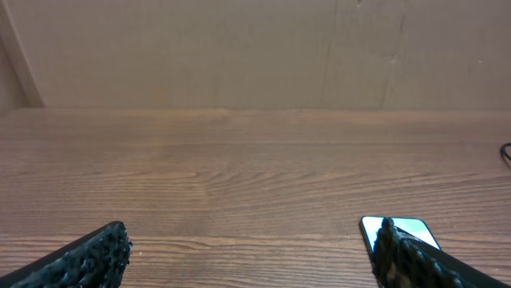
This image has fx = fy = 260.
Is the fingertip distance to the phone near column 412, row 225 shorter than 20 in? yes
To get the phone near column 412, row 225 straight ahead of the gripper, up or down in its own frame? down
